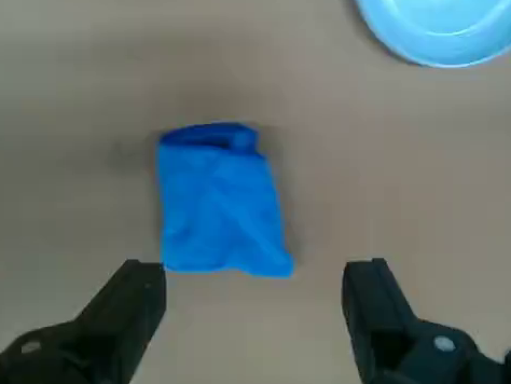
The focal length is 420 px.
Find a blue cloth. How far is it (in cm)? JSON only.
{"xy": [220, 201], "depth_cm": 41.5}
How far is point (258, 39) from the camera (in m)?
0.406
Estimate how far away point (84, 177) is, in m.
0.436
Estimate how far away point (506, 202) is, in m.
0.472
